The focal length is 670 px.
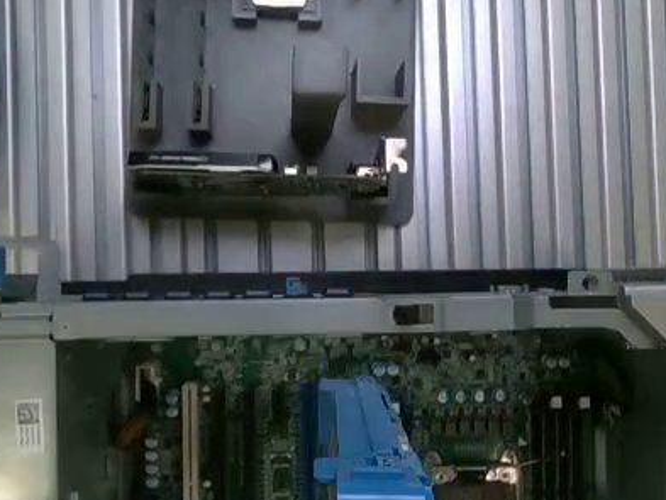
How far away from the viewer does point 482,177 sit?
503mm

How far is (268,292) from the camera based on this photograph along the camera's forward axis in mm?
467

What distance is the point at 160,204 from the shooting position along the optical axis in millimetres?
478

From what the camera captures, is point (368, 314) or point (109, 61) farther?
point (109, 61)

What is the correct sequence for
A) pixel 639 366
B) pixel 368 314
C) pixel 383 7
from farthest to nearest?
pixel 383 7
pixel 639 366
pixel 368 314

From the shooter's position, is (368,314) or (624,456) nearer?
(368,314)

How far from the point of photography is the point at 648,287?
345mm

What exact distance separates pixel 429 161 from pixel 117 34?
24.7 centimetres

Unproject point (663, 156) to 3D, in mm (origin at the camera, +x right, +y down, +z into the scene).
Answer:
(253, -71, 513)

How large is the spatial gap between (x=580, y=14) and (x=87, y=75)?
373 millimetres

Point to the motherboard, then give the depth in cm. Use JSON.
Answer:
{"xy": [463, 404], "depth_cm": 47.5}

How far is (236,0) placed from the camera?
481 millimetres

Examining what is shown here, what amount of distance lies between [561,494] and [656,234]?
20.8 cm

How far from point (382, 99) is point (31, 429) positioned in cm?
29.7

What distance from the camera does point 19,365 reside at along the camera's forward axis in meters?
0.314

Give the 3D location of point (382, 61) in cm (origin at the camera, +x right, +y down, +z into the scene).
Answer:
(3.6, -13.7, 49.3)

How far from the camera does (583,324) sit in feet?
1.139

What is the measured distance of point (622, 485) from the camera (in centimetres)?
44.8
